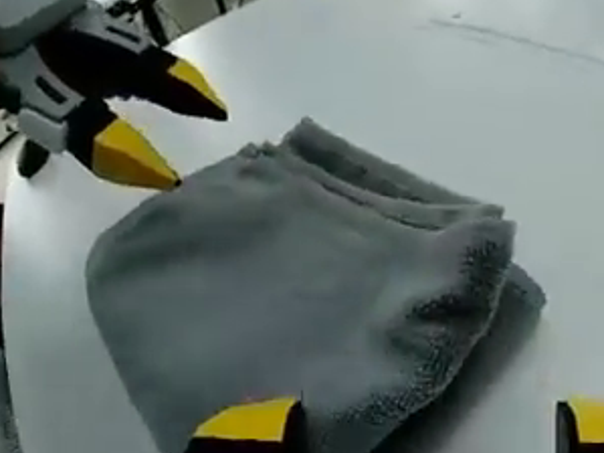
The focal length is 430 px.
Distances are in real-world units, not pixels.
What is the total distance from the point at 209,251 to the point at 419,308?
111mm

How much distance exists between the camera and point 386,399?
5.11 inches

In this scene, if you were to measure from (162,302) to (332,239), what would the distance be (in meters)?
0.086

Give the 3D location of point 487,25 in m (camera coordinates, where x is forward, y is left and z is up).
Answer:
(0.409, -0.198, 0.230)

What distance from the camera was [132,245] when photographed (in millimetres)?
217

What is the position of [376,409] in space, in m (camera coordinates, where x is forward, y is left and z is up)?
(0.129, -0.022, -0.060)

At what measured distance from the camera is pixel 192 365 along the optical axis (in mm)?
162

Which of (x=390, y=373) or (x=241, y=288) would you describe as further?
(x=241, y=288)

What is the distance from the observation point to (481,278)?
136 mm

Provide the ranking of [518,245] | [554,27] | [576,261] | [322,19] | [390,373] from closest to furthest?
[390,373], [576,261], [518,245], [554,27], [322,19]

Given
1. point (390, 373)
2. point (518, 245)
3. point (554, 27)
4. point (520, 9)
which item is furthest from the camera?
point (520, 9)

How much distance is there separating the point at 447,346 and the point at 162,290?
0.133m

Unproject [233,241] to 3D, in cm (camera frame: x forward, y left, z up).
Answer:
(21.1, 3.4, -0.7)

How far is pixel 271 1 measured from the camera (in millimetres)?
744

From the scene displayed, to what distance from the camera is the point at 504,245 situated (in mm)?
137

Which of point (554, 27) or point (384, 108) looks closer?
point (384, 108)

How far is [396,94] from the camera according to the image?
35.1 centimetres

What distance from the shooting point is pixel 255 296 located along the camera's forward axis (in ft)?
0.599

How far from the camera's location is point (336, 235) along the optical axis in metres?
0.201

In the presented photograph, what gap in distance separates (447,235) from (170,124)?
0.387 m

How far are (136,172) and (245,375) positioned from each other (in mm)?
114

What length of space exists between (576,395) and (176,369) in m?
0.167

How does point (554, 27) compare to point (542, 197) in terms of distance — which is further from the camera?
point (554, 27)
